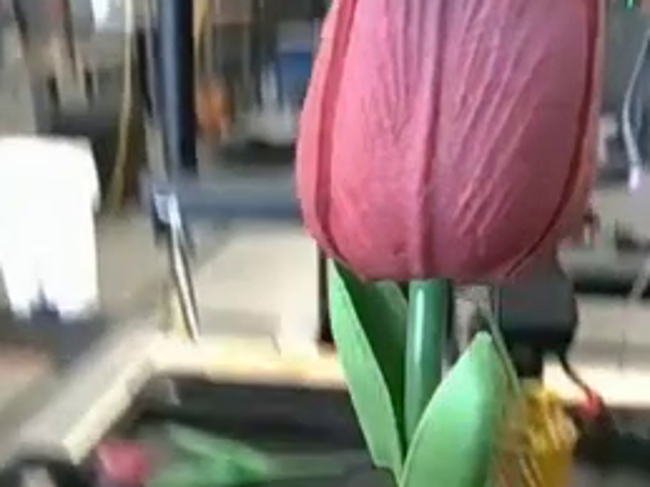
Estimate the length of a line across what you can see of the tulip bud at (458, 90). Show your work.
Physical span: about 3.2 cm
Opposite edges: (309, 90), (598, 90)
Span in pixels = 598 - 309 = 289 px
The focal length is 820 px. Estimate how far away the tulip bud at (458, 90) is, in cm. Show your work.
Depth = focal length * physical span / span in pixels = 820 * 3.2 / 289 = 9.1 cm
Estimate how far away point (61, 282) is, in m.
3.276
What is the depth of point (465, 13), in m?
0.084
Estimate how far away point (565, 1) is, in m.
0.084
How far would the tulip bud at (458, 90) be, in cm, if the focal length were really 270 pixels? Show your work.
Depth = focal length * physical span / span in pixels = 270 * 3.2 / 289 = 3.0 cm
